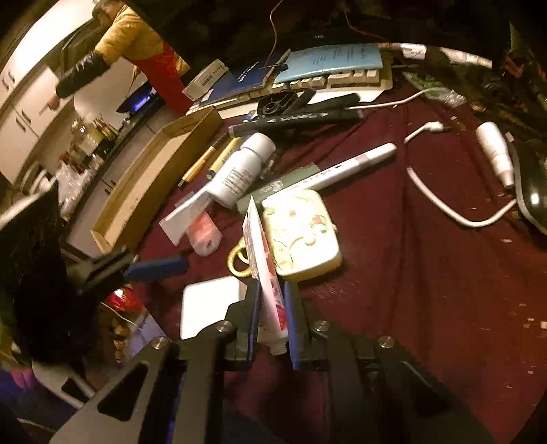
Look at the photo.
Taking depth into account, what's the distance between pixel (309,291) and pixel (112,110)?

Roughly 62.7 inches.

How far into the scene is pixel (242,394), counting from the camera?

Its depth is about 4.6 inches.

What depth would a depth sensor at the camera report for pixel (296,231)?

It's roughly 5.6 inches from the lens.

